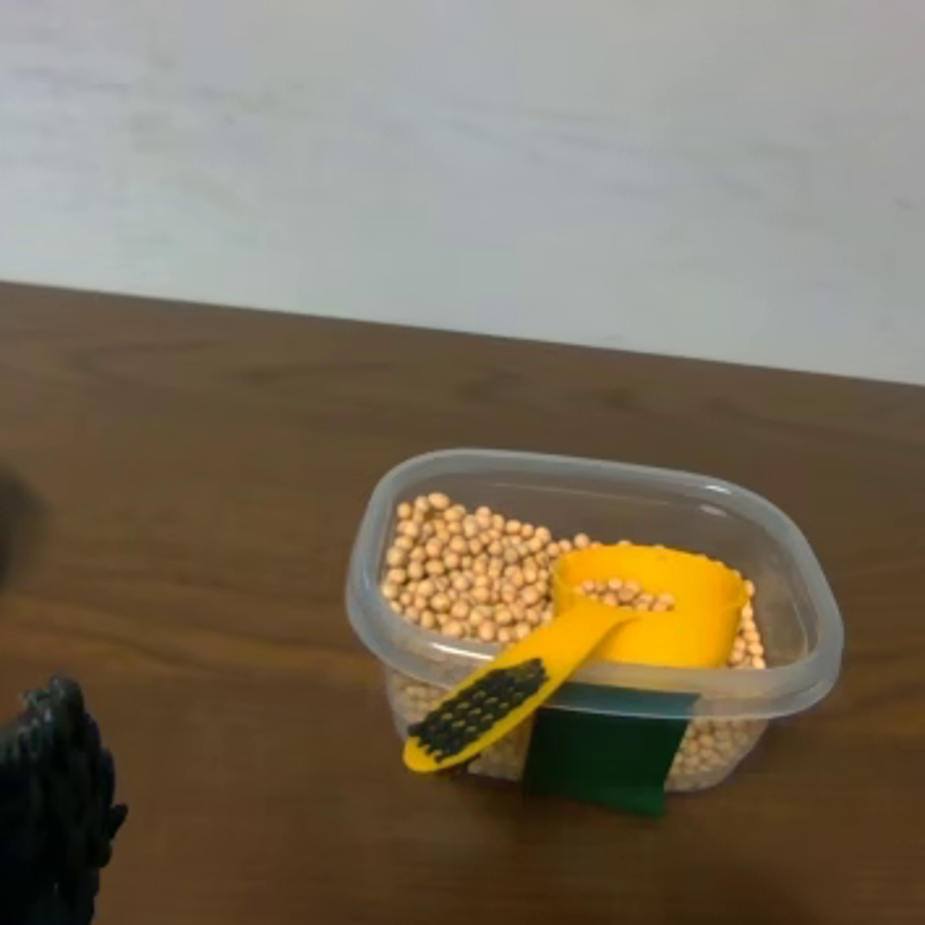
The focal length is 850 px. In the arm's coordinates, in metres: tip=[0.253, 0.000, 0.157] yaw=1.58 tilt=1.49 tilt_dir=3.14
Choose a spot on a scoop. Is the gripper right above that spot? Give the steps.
Scoop: at (654, 638)
Spot straight below the gripper: below the picture
Offset right in the picture ≈ 0.054 m
Offset up in the picture ≈ 0.139 m
Picture right, in the arm's axes = (cos(yaw), sin(yaw)) = (cos(1.58), sin(1.58)) = (-0.009, 1.000)
Picture up, in the arm's axes = (-sin(yaw), cos(yaw)) = (-1.000, -0.009)
Move = offset right · picture right + offset up · picture up = 0.054 · (-0.009, 1.000) + 0.139 · (-1.000, -0.009) = (-0.139, 0.053) m
Goal = tip + move = (0.253, 0.000) + (-0.139, 0.053) = (0.114, 0.053) m
Distance to move = √((-0.139)² + 0.053²) = 0.149 m
Lined up (within 0.02 m)? 0.149 ≥ 0.02, so no
